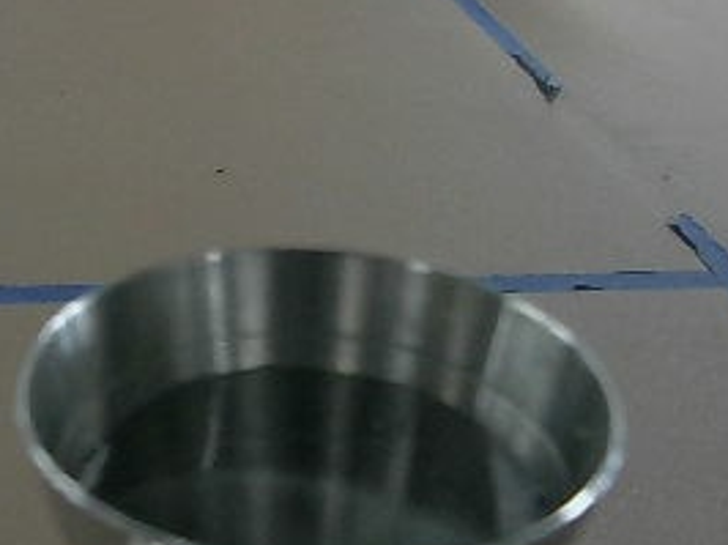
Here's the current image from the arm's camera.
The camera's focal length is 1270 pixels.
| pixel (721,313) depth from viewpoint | 37 cm. |
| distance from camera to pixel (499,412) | 12 cm. |
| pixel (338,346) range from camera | 12 cm. |
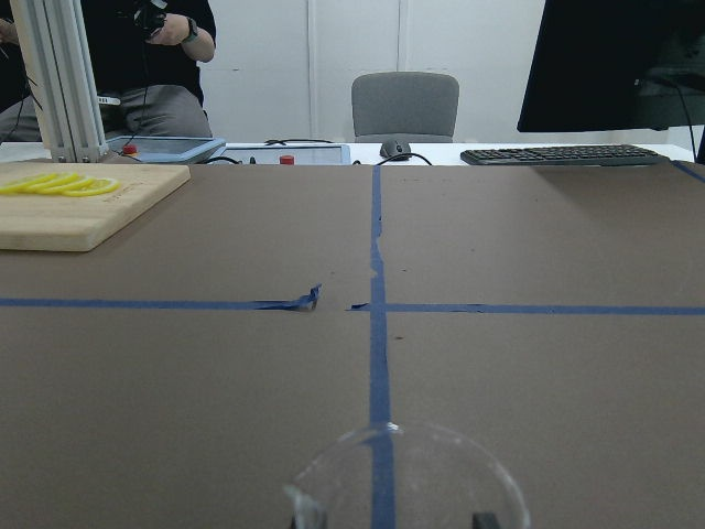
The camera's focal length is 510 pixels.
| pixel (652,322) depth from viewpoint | 32 cm. |
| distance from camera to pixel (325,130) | 259 cm. |
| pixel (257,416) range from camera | 24 cm. |
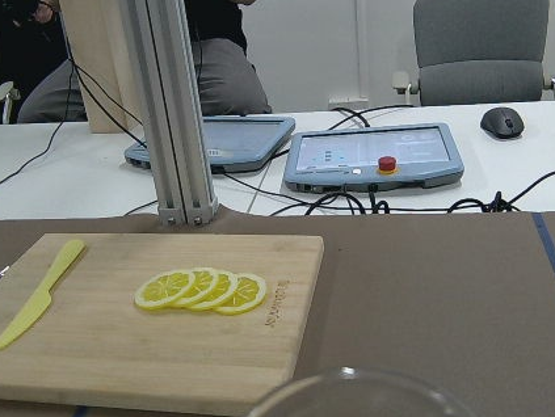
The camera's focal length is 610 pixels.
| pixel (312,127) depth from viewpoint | 127 cm. |
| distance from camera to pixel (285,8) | 249 cm. |
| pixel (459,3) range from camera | 198 cm. |
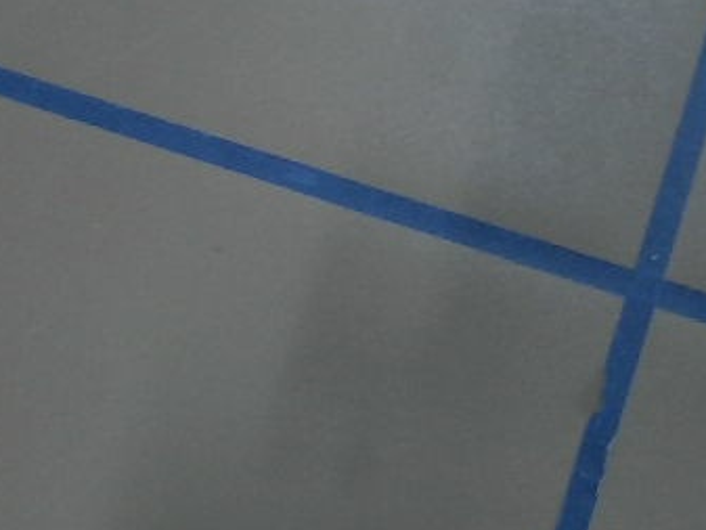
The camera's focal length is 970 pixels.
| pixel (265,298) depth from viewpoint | 33 cm. |
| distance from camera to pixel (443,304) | 32 cm. |
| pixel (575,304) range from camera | 32 cm. |
